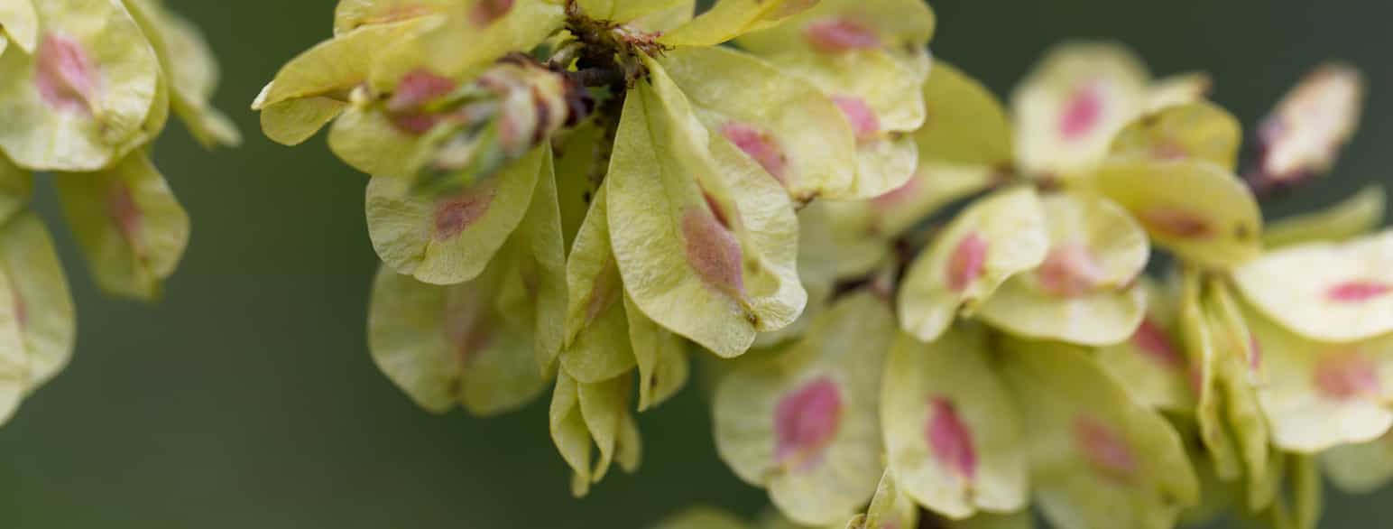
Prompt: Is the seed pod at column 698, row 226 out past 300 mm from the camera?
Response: No.

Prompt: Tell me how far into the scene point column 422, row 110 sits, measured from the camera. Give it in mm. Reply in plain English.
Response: Somewhere near 115 mm.

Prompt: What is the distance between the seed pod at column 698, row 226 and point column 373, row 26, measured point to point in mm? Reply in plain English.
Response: It comes to 22 mm.

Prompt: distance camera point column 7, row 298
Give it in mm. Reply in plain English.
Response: About 133 mm.

